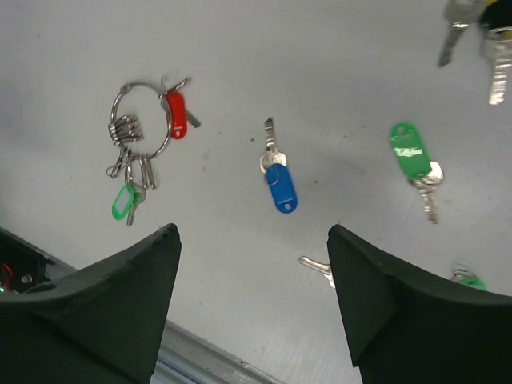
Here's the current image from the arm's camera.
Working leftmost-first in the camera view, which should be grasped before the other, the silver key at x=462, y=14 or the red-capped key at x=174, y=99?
the red-capped key
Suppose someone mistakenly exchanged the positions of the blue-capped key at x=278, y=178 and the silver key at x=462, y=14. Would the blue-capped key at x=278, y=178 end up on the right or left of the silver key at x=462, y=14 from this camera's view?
right
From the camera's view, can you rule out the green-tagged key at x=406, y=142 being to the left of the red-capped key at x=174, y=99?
yes
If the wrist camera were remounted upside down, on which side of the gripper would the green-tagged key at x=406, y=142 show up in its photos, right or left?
left
